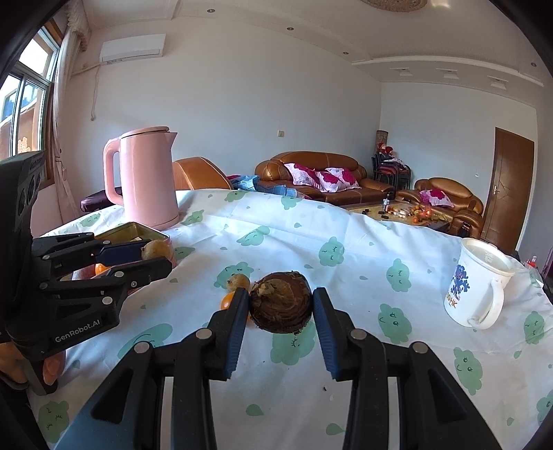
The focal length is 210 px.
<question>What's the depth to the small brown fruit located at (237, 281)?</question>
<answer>I'd say 244 mm.</answer>
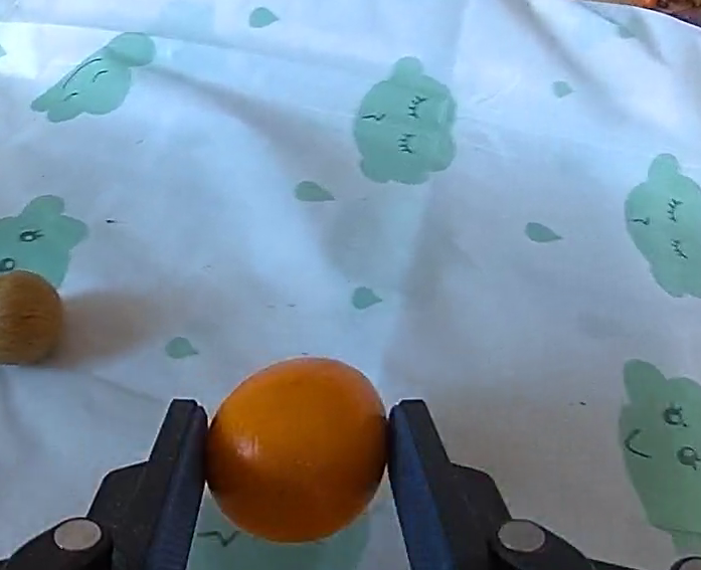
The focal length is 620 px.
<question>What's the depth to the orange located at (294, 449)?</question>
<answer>I'd say 107 mm.</answer>
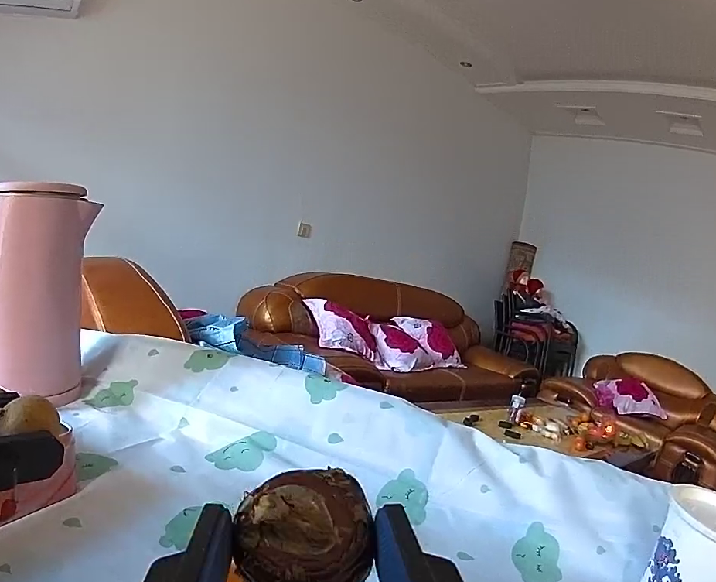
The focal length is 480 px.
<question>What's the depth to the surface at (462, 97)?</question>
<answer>I'd say 3944 mm.</answer>
